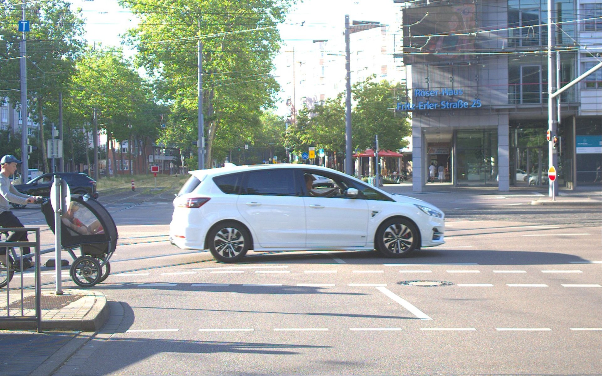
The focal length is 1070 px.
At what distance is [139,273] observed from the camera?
16.4 m

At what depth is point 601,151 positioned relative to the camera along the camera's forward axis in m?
62.3

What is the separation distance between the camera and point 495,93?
206 ft

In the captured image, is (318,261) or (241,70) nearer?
(318,261)

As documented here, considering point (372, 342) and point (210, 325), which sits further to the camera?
point (210, 325)

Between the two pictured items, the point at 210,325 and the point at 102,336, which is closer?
the point at 102,336

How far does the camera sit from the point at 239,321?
10958mm

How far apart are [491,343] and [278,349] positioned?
1879 mm

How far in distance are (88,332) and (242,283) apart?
15.4 feet

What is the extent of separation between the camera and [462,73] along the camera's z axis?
62.8m

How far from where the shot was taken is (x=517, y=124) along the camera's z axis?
62.5m

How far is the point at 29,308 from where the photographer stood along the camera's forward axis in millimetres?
11197

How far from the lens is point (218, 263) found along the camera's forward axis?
1802cm

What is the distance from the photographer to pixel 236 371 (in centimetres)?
816

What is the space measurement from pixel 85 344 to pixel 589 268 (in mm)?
9442

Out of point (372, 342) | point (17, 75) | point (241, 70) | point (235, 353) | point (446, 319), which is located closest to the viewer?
point (235, 353)

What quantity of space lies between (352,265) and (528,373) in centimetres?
895

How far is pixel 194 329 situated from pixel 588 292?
220 inches

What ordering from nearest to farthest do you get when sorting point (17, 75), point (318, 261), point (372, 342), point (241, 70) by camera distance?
point (372, 342)
point (318, 261)
point (17, 75)
point (241, 70)

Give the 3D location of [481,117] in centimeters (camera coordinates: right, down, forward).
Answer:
(1074, -390, 6334)

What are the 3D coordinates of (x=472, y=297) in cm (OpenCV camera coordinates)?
(210, 136, 1301)

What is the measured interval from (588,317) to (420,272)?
4805 millimetres

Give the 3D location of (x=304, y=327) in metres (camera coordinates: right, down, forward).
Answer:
(0.06, 1.40, 10.54)
